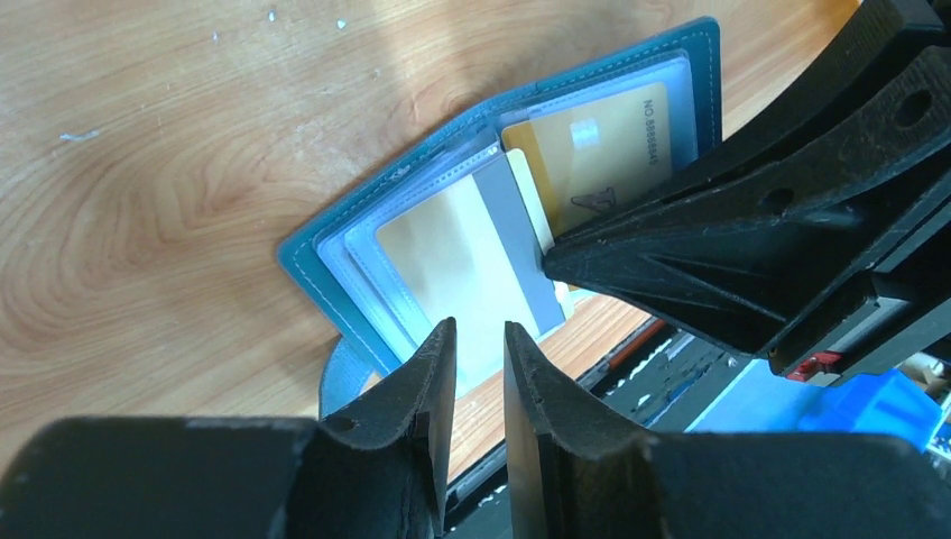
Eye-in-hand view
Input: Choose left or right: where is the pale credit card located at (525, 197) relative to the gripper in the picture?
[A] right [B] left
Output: [A]
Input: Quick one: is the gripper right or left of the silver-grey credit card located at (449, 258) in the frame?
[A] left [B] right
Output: [B]
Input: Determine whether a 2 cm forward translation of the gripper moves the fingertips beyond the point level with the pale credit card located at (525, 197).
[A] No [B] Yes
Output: [A]
